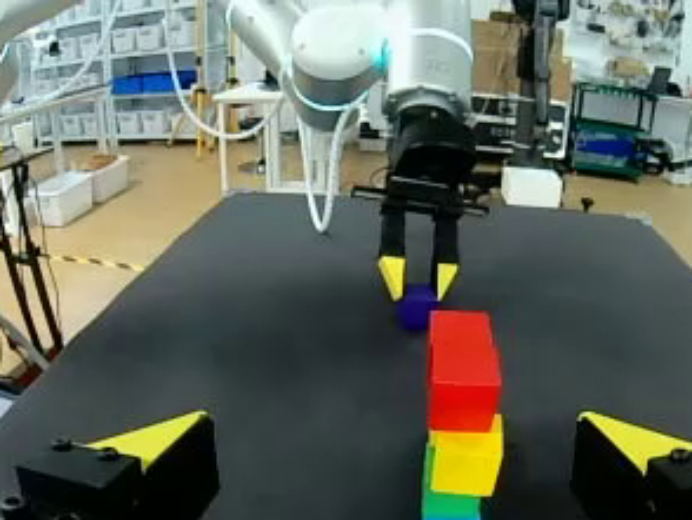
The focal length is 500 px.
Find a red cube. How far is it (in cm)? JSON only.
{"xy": [462, 351], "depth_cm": 22.9}
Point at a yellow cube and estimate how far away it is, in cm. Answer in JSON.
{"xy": [469, 457], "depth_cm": 20.8}
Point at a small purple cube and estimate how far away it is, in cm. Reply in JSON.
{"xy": [415, 304], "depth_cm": 44.8}
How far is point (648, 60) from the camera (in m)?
4.139
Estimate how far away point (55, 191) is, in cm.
245.0
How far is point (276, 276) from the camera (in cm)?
52.8
